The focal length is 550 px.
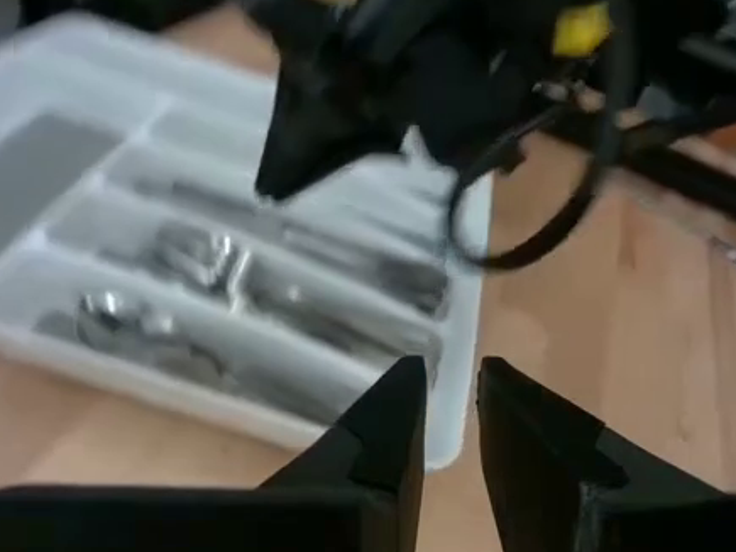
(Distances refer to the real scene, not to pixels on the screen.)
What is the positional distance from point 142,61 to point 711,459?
553 millimetres

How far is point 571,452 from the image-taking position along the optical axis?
6.5 cm

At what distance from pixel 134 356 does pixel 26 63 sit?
0.980 ft

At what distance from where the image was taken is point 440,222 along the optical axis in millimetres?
458

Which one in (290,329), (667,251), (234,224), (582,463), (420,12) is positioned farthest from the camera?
(667,251)

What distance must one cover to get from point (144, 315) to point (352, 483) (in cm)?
27.5

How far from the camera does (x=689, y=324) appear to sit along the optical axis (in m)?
0.468

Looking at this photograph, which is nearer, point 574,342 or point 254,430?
point 254,430

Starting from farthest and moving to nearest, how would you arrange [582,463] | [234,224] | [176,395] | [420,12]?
[234,224], [176,395], [420,12], [582,463]

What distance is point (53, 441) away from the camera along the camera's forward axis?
0.936 feet

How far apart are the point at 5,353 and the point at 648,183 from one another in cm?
63.2

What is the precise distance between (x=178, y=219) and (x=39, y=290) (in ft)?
0.294

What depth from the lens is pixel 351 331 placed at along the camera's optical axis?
0.355m

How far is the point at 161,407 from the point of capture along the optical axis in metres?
0.311

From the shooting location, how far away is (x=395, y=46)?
9.53 inches

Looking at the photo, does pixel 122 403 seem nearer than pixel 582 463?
No

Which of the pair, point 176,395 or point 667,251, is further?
point 667,251

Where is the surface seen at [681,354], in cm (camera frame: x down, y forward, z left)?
(6.5, 43.8, -25.7)

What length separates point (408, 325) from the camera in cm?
36.9

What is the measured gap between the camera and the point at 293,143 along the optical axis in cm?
28.3

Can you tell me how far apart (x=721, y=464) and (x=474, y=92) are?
32.1 centimetres

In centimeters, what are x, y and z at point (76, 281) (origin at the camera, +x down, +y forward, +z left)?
(0.4, 32.0, 16.8)

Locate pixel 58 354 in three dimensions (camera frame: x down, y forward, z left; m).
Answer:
(0.039, 0.274, 0.154)
